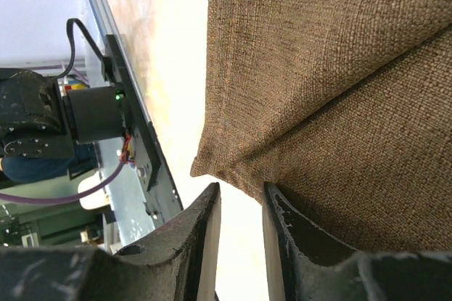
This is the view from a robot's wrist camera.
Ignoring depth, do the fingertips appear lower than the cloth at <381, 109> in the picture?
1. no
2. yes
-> 2. yes
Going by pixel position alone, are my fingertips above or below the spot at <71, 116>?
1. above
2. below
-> 2. below
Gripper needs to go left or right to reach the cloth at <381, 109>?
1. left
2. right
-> 2. right
